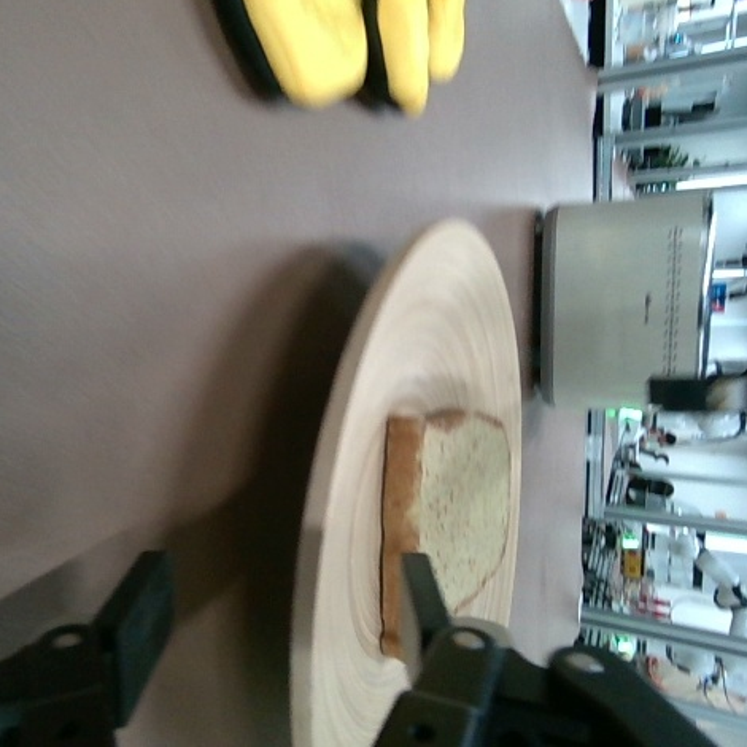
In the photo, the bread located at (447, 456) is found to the right of the gripper.
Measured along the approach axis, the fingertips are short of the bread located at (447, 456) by 0.156 m.
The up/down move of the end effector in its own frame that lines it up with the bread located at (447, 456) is 0.005 m up.
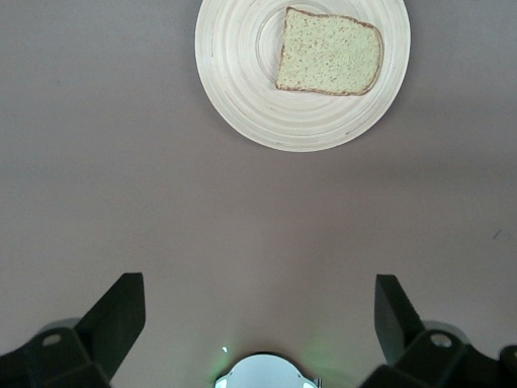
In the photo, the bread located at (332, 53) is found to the right of the gripper.
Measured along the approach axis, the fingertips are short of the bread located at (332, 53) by 0.409 m.
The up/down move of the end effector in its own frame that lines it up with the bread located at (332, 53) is 0.163 m up.
